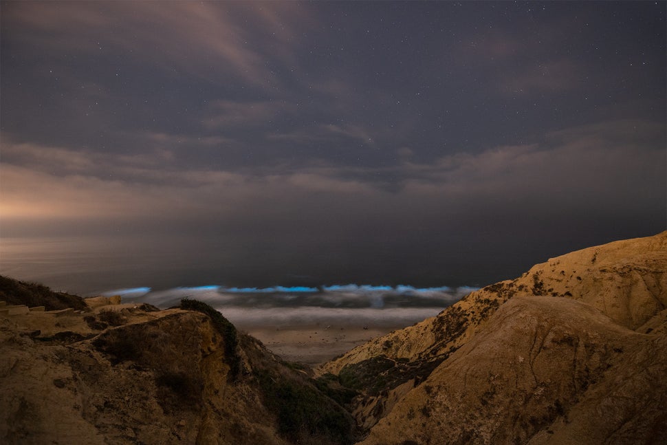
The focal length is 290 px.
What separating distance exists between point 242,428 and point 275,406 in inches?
173

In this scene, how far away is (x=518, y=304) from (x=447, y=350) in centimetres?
1804

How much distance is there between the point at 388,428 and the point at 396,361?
2564cm

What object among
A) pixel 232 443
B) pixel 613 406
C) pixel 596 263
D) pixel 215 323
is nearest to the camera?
pixel 613 406

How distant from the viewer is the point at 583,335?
55.4 ft

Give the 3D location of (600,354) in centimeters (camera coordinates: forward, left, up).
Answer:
(1589, -1486, -734)

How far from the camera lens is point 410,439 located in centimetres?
1681

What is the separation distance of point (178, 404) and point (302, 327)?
62880 mm

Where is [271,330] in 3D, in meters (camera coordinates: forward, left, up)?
(71.88, 15.48, -27.16)

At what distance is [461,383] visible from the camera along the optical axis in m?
17.5

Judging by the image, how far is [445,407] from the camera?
56.1 feet

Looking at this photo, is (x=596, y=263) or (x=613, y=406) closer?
(x=613, y=406)

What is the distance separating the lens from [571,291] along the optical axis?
1261 inches

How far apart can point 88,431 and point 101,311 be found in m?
9.42

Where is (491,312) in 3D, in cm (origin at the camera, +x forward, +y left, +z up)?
(3691, -2038, -1164)

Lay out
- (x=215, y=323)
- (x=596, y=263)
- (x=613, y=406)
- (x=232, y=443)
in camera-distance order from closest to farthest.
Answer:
1. (x=613, y=406)
2. (x=232, y=443)
3. (x=215, y=323)
4. (x=596, y=263)

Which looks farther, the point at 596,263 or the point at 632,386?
the point at 596,263

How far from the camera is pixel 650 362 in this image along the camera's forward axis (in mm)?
13133

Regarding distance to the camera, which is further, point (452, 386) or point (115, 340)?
point (452, 386)

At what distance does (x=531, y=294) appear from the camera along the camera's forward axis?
3606 cm

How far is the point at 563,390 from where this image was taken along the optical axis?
50.5ft

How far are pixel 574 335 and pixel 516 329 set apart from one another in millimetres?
2916

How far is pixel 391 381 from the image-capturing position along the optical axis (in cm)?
3569
